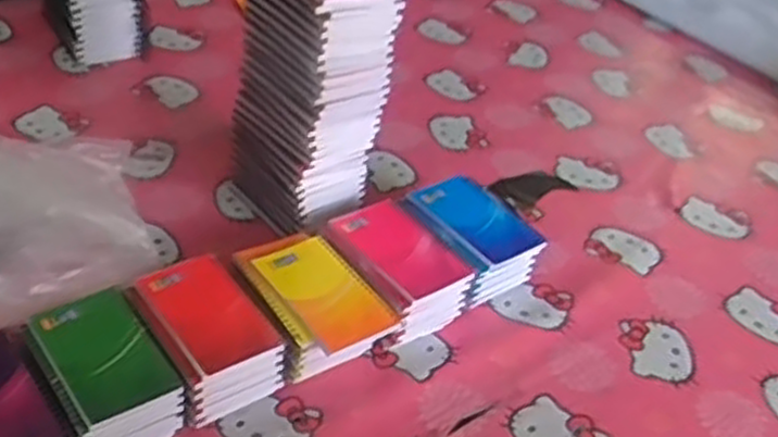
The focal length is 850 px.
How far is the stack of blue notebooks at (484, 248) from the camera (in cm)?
89.5
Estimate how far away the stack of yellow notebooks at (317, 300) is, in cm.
79.6
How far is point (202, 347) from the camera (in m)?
0.724
